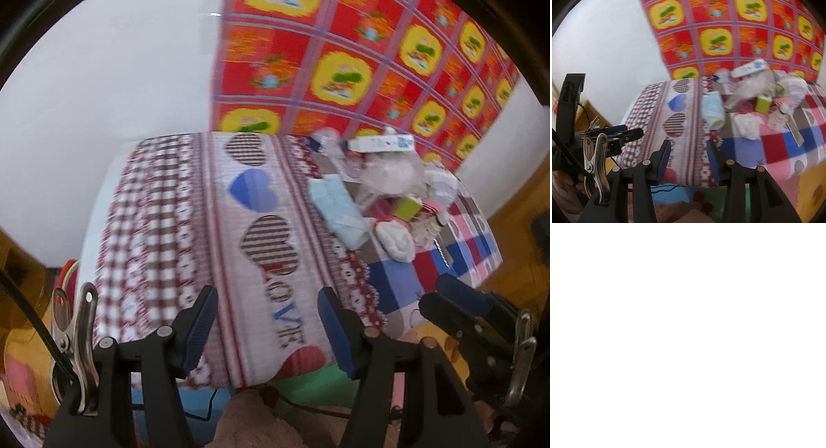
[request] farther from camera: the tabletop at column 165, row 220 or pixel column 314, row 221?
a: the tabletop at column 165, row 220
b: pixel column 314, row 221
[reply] b: pixel column 314, row 221
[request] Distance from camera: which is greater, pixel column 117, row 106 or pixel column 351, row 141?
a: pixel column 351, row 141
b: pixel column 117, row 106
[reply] a: pixel column 351, row 141
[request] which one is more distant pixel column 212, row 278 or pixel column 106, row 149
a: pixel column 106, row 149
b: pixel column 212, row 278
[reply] a: pixel column 106, row 149
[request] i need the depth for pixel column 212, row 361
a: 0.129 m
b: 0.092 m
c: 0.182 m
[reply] c: 0.182 m
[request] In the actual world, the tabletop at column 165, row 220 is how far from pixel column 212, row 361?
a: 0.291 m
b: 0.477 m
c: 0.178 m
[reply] c: 0.178 m
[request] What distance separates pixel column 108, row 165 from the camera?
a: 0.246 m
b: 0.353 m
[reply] b: 0.353 m
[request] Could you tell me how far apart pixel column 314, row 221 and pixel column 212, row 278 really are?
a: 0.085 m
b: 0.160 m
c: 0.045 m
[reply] b: 0.160 m
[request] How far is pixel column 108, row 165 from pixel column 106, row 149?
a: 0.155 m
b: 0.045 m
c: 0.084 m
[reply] b: 0.045 m
